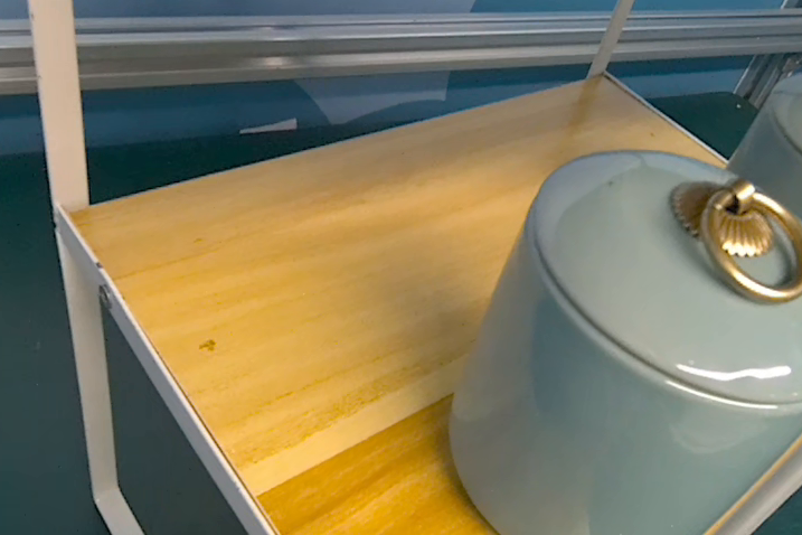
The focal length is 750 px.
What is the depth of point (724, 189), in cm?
15.0
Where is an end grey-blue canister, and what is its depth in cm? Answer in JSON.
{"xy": [668, 338], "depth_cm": 14.3}
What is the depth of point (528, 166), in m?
0.317
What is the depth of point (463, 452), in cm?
19.9
